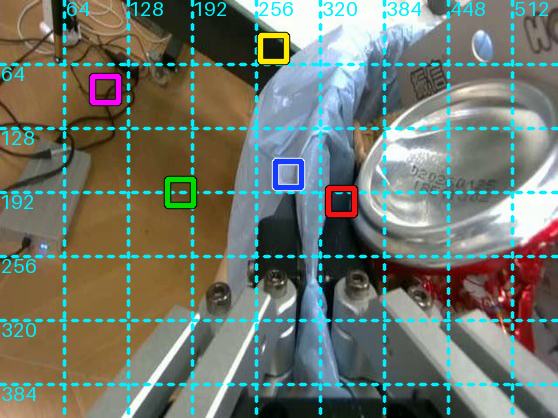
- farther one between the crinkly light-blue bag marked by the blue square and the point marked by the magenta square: point marked by the magenta square
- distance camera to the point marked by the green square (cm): 105.9
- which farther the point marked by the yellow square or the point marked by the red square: point marked by the yellow square
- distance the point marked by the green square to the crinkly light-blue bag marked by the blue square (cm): 100.8
